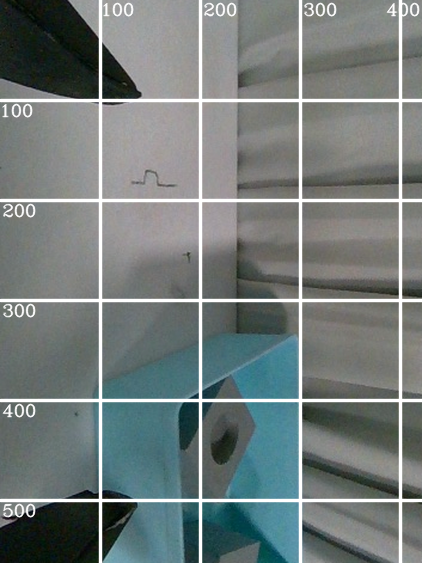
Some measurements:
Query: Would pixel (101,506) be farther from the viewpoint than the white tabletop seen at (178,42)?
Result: no
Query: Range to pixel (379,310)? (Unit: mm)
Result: about 514 millimetres
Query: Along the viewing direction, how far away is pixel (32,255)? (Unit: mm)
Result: about 384 millimetres
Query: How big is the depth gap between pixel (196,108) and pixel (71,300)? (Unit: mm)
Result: about 128 millimetres
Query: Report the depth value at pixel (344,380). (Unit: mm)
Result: about 557 millimetres
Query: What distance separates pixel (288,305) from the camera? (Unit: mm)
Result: about 590 millimetres
